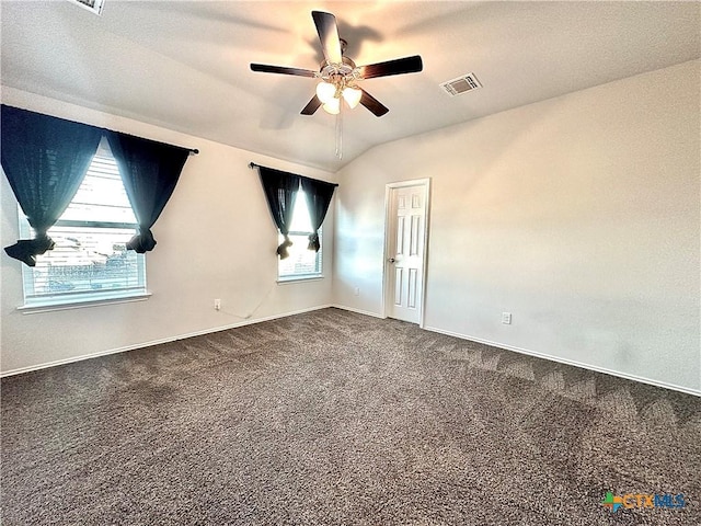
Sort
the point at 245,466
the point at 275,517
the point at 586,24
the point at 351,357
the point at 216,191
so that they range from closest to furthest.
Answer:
the point at 275,517
the point at 245,466
the point at 586,24
the point at 351,357
the point at 216,191

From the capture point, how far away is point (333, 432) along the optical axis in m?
1.88

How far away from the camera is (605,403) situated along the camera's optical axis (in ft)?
7.49

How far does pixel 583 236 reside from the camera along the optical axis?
288cm

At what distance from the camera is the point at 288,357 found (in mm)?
3023

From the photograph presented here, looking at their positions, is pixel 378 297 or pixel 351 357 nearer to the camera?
pixel 351 357

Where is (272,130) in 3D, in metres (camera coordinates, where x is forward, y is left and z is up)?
(3.70, 1.01, 1.70)

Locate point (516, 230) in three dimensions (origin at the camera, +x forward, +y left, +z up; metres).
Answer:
(3.28, -1.90, 0.37)

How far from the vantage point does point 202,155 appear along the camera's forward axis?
11.5 ft

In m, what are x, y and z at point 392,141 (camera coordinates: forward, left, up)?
(4.34, -0.64, 1.83)

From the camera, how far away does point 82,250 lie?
2.80m

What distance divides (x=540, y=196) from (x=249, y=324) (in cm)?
397

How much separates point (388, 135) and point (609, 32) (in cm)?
244

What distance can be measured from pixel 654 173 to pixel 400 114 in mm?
2511

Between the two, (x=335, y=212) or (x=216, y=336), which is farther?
(x=335, y=212)

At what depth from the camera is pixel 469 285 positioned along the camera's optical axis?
367 cm

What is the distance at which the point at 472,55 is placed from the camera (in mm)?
2430

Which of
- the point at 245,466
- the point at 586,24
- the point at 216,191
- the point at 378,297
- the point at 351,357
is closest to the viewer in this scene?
the point at 245,466

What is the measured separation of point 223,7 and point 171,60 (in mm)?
869

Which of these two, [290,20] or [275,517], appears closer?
[275,517]

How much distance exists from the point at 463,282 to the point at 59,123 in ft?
14.6

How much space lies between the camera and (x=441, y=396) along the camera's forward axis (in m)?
2.34

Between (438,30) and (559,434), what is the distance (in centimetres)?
301
